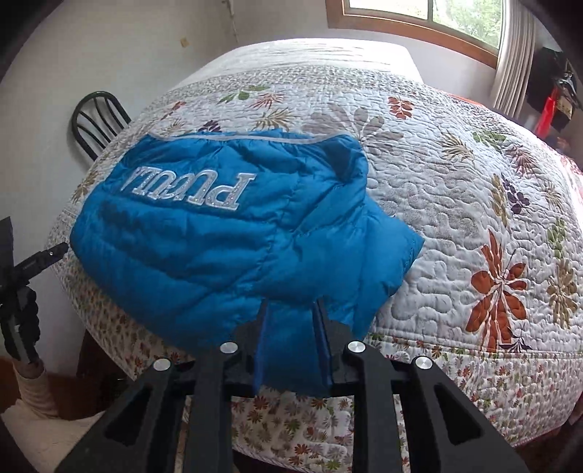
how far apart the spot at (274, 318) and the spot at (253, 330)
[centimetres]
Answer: 6.1 cm
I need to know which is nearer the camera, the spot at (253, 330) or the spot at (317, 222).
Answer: the spot at (253, 330)
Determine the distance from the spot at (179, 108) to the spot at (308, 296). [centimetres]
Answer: 65.1 cm
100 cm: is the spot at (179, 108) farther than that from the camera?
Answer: nope
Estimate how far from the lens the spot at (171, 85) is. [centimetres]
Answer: 114.0 cm
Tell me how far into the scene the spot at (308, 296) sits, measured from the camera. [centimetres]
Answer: 15.0 cm
